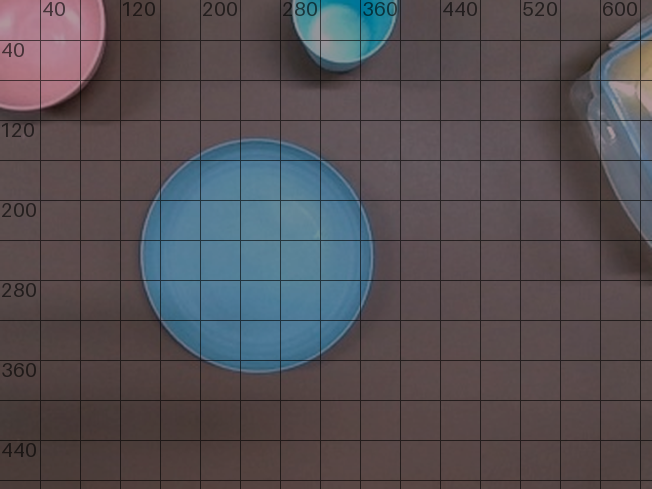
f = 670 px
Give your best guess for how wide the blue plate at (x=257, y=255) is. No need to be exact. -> 203 millimeters
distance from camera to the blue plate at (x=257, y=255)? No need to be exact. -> 597 millimeters
